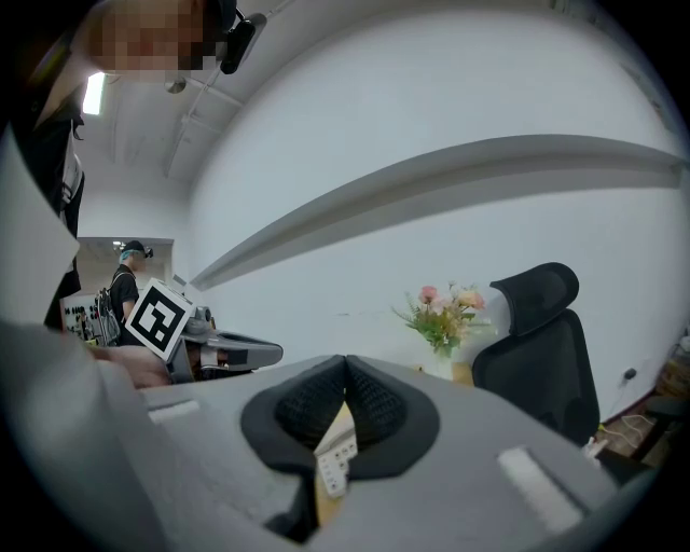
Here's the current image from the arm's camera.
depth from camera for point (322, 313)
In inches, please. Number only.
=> 33.5
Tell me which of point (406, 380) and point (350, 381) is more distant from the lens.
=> point (350, 381)
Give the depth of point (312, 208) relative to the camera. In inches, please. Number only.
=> 28.4
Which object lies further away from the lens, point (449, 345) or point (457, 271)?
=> point (457, 271)
